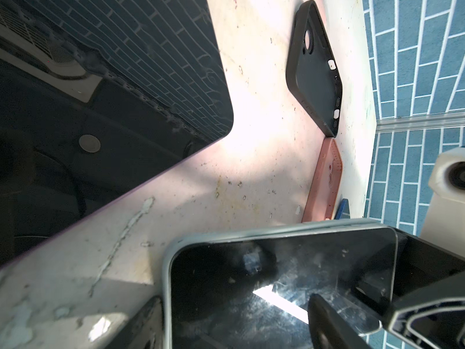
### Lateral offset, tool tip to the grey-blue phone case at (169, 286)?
Left: 0.028m.

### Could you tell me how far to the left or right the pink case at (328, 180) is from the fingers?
Right: 0.145m.

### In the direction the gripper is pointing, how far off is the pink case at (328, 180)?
0.206m.

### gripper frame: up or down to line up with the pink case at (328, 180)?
Down.

